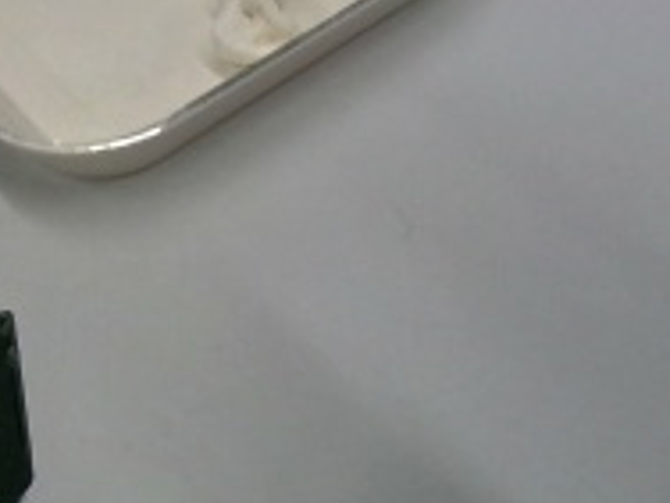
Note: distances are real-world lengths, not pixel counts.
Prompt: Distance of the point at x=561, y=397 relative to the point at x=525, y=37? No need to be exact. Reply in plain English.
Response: It's about 10 cm.

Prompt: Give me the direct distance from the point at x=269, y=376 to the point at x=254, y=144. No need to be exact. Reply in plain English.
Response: Somewhere around 6 cm.

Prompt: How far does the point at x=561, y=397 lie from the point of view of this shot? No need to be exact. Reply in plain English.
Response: 16 cm from the camera.

